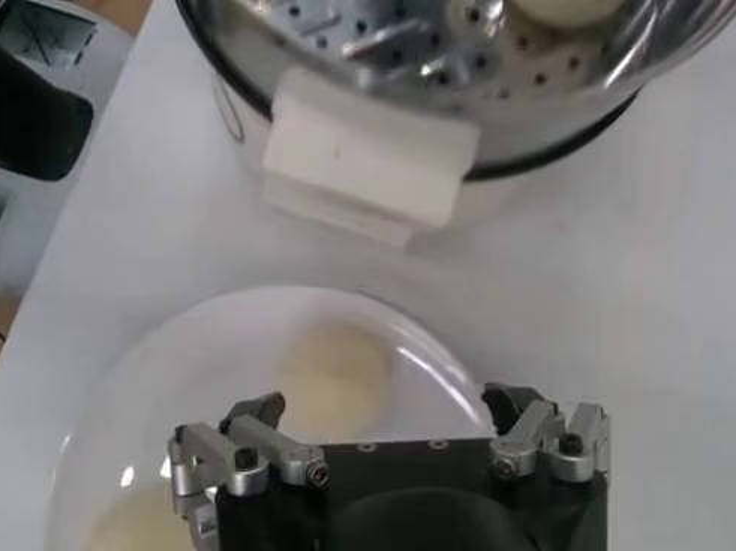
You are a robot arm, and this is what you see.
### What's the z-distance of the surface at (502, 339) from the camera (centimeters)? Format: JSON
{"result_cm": 40.4}

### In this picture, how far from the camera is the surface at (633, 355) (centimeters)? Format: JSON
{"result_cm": 41.9}

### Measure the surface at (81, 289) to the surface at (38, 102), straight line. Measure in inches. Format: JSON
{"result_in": 25.6}

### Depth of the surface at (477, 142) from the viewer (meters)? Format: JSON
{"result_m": 0.216}

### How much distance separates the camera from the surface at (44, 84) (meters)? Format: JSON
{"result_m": 0.835}

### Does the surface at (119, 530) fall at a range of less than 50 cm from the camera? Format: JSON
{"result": true}

